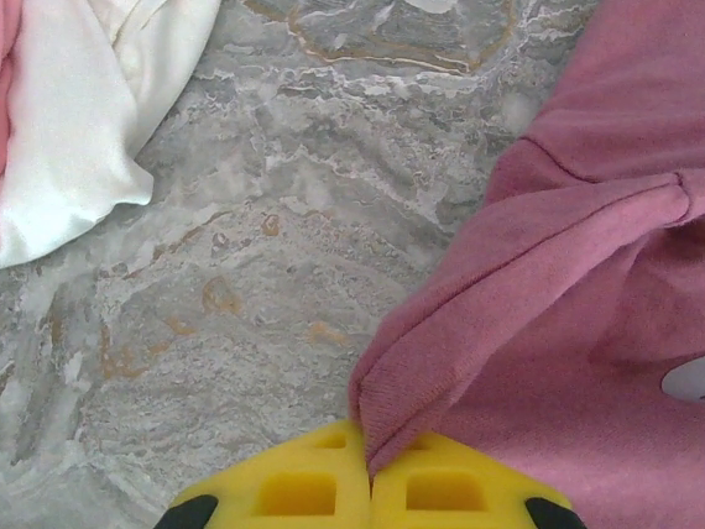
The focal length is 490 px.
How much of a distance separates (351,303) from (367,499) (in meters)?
0.12

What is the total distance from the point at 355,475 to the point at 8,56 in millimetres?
206

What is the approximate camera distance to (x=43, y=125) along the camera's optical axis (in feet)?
0.58

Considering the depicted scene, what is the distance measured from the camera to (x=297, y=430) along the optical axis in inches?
6.92

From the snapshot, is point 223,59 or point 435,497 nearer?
point 435,497

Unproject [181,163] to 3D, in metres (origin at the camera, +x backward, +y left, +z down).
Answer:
(-0.201, 0.071, -0.042)

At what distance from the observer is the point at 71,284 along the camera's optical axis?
0.19 meters

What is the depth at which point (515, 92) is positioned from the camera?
0.652 ft

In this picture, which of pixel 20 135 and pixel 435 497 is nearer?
pixel 435 497

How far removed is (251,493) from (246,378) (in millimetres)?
119

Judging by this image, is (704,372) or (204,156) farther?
(204,156)

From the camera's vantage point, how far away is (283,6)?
21.4 centimetres

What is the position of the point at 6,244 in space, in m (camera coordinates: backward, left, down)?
(-0.180, 0.128, -0.008)

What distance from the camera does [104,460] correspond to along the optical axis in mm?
178

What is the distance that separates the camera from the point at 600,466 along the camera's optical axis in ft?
0.49

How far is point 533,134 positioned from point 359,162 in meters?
0.07

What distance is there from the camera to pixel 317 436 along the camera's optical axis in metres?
0.08
